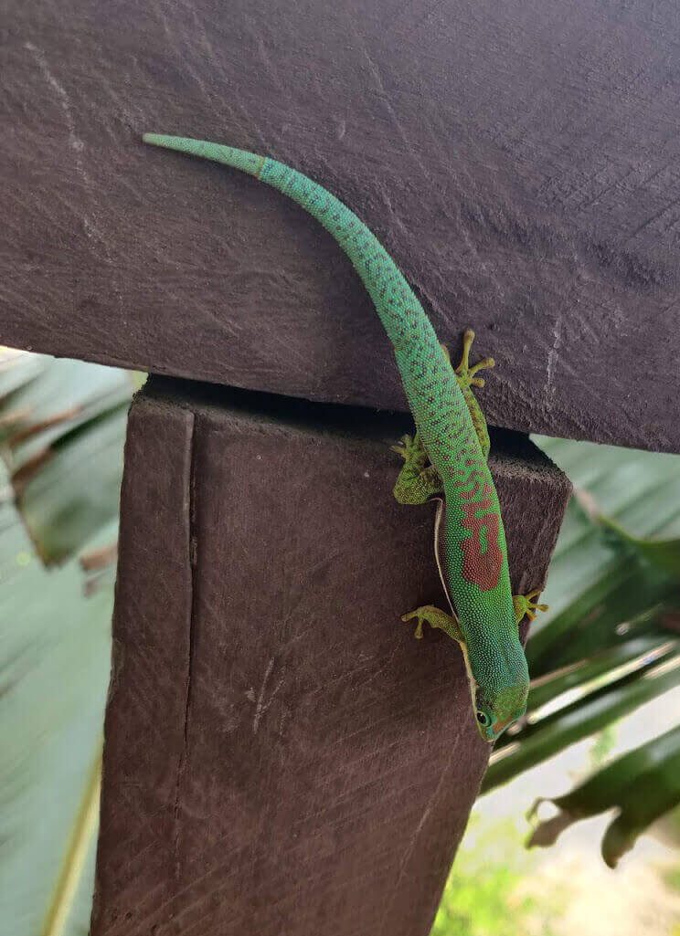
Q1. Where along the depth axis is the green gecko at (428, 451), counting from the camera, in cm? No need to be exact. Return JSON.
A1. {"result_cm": 13}

